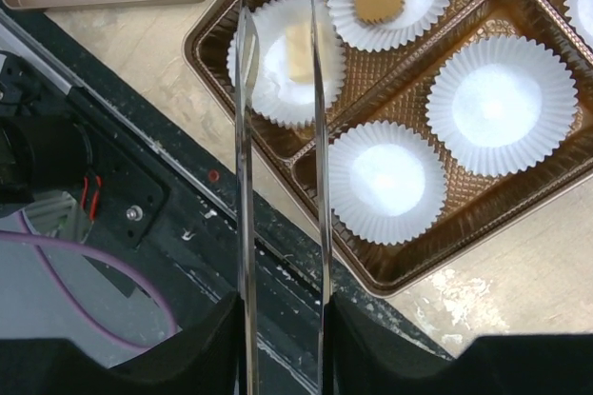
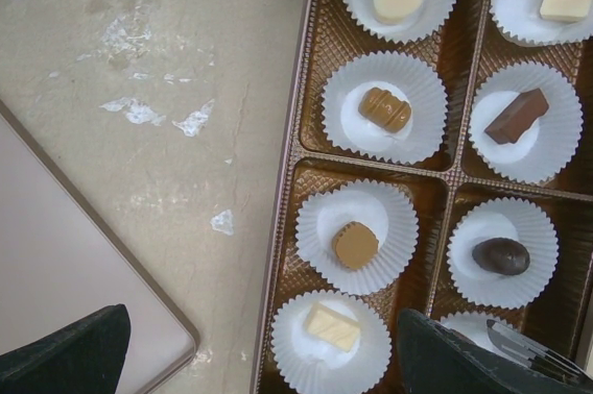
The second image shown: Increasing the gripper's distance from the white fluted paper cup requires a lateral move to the left.
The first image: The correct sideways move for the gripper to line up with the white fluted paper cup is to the right.
